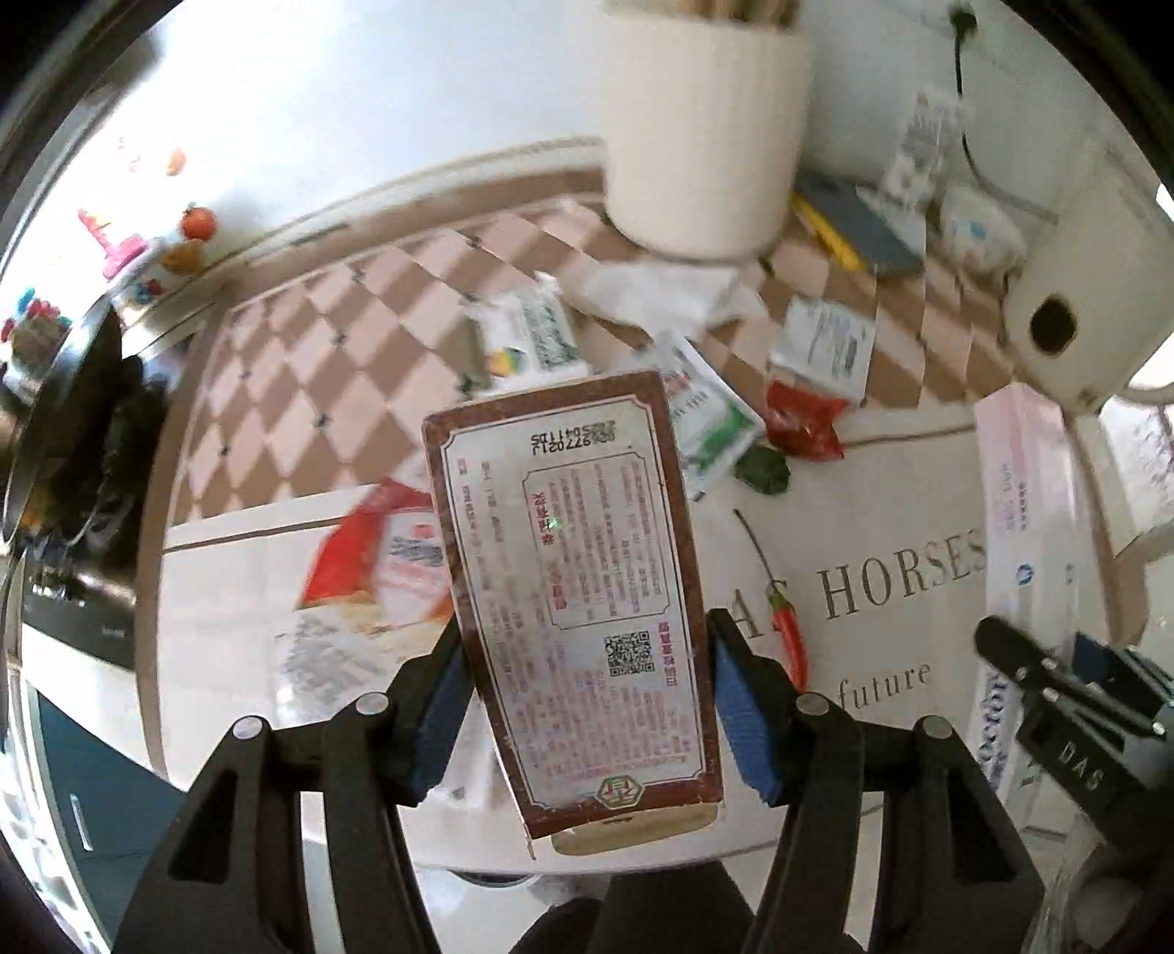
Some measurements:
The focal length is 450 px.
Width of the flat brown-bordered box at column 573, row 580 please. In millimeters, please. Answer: roughly 60 millimeters
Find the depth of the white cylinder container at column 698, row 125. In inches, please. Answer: roughly 8.7 inches
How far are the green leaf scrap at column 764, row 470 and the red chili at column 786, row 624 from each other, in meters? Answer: roughly 0.102 meters
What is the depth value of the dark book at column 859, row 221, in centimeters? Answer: roughly 34.2 centimeters
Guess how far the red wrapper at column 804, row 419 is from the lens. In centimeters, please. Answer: roughly 28.5 centimeters
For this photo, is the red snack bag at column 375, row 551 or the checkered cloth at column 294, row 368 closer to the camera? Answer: the red snack bag
